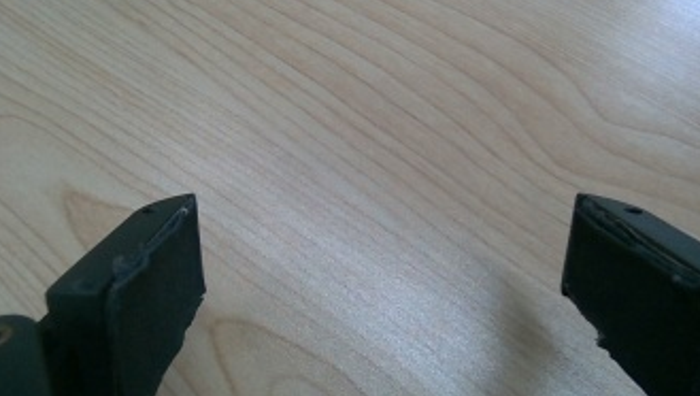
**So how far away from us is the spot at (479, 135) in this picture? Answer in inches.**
5.5 inches

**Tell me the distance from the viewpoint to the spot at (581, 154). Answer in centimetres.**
13.7 centimetres

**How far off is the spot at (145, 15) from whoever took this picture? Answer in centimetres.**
16.2 centimetres

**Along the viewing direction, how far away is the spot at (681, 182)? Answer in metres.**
0.134 metres

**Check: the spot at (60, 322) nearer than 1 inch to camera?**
No

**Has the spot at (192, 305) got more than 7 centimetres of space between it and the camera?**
Yes

